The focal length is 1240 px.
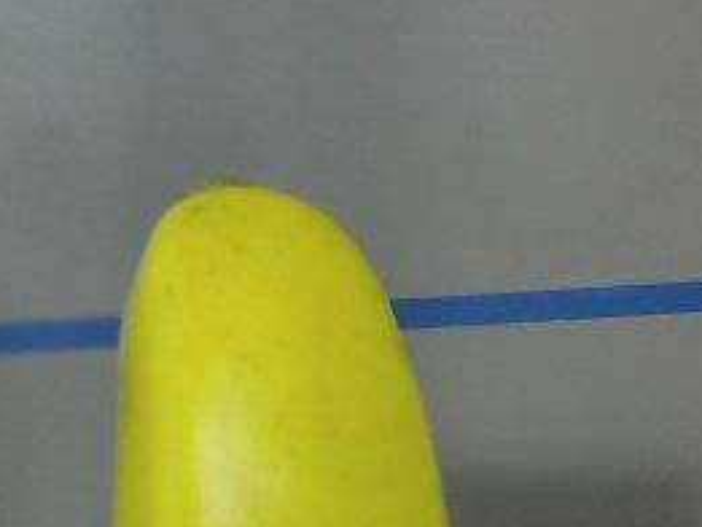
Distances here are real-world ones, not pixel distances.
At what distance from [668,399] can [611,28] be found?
122 mm

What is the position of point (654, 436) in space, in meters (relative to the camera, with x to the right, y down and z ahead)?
(0.093, 0.053, 0.413)

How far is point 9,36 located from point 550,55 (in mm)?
177

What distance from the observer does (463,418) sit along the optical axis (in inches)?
15.76

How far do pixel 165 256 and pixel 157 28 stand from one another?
0.238 metres

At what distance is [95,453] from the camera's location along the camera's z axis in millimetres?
375

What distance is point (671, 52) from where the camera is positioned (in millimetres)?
429

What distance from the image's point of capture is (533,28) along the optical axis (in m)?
0.419

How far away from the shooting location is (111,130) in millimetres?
385

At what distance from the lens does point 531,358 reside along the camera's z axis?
1.335 feet

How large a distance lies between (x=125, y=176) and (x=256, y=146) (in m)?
0.043

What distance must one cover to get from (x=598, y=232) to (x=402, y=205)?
6.4 centimetres

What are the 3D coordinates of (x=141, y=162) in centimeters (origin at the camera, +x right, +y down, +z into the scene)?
(-6.6, -3.2, 38.6)

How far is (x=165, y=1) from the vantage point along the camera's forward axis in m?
0.393

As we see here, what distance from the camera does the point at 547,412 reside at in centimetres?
40.6

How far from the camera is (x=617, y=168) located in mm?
420

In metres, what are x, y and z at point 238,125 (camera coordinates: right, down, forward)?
(-0.036, -0.044, 0.394)

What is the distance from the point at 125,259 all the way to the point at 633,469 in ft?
0.562
